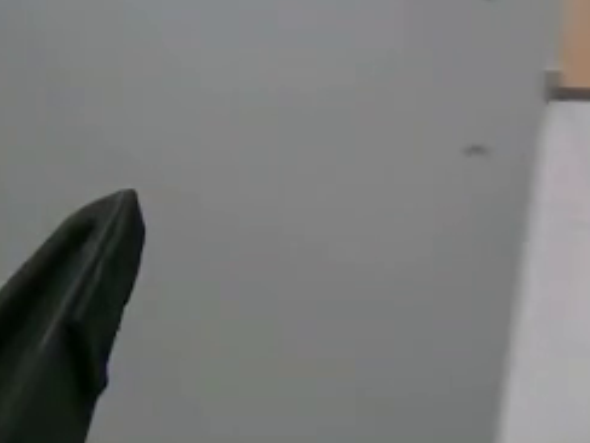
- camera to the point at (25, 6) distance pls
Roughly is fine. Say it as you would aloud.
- Fifty centimetres
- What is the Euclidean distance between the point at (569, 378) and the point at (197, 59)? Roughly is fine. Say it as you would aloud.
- Eighty-four centimetres
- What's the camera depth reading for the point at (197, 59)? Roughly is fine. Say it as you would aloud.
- Fifty-one centimetres
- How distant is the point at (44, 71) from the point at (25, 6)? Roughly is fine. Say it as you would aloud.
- Four centimetres
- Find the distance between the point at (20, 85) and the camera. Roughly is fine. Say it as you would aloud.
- Fifty-two centimetres
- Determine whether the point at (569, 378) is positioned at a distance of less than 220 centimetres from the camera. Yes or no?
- Yes
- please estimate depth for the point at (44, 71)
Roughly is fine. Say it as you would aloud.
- Fifty-one centimetres
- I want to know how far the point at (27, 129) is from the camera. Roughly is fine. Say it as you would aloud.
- Fifty-three centimetres
